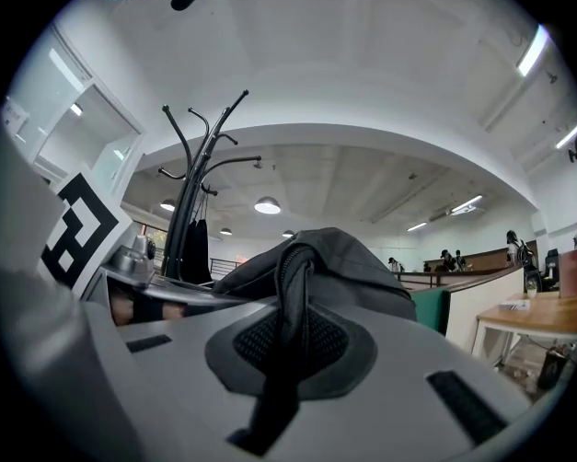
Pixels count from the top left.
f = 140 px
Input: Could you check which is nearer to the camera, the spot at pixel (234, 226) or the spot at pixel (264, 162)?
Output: Going with the spot at pixel (264, 162).
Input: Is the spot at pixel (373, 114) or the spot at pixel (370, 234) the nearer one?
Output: It's the spot at pixel (373, 114).
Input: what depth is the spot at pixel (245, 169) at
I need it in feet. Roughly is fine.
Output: Its depth is about 10ft.
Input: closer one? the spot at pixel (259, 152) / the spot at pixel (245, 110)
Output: That's the spot at pixel (245, 110).
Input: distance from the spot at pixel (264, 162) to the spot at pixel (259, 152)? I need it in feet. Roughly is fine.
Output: My estimate is 1ft.
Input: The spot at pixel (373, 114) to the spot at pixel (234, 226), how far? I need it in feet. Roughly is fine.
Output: Somewhere around 18ft.
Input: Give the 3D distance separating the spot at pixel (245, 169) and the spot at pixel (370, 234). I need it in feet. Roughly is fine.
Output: The distance is about 17ft.
